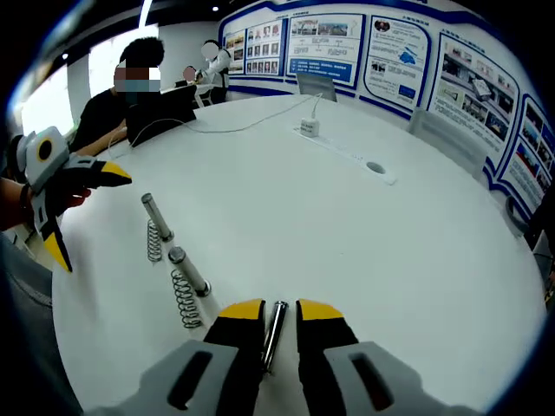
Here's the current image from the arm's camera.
> How do the point at <195, 116> and the short silver metal pin at <275, 326> compare, which is closer to the camera?
the short silver metal pin at <275, 326>
> how much behind the point at <257, 221> is the point at <204, 164>
about 83 millimeters
> Is it the point at <277, 88> or the point at <141, 227> that's farther from the camera?
the point at <277, 88>
> What's nearer the camera in this picture, the point at <407, 341> or the point at <217, 166>?
the point at <407, 341>
